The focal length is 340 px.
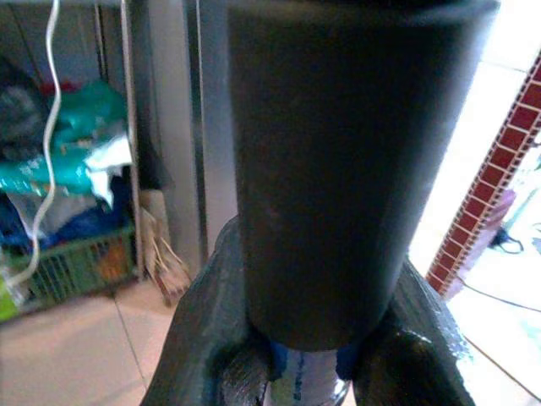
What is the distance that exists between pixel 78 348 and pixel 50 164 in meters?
0.509

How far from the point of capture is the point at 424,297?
0.211 feet

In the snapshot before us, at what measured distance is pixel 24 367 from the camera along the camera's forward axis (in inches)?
34.39

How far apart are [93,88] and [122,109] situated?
10.6 cm

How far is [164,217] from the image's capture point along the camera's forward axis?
1.075 m

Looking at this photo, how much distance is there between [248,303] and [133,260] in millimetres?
1086

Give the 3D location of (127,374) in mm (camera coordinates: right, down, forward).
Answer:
(-367, 449, 877)

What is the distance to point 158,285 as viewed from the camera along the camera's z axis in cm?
107.4

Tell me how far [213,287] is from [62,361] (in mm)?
1062

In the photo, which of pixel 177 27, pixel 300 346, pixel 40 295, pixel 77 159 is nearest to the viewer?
pixel 300 346

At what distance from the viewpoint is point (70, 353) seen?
0.907 meters

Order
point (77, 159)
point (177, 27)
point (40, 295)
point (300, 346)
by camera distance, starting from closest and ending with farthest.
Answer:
point (300, 346)
point (177, 27)
point (77, 159)
point (40, 295)

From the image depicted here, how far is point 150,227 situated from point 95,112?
0.337 meters

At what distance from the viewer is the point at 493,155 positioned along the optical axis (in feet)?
2.796

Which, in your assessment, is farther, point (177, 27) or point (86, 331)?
point (86, 331)

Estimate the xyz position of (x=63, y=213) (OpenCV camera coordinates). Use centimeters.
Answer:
(-51.9, 3.8, 86.1)

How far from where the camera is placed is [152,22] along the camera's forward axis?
737mm

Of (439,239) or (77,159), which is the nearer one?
(77,159)

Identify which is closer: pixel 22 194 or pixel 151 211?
pixel 22 194

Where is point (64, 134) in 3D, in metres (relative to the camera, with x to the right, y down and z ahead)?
(-0.487, -0.152, 0.812)

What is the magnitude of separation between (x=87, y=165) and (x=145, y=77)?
257 mm

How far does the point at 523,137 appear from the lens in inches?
30.96

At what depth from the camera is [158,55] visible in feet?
2.499
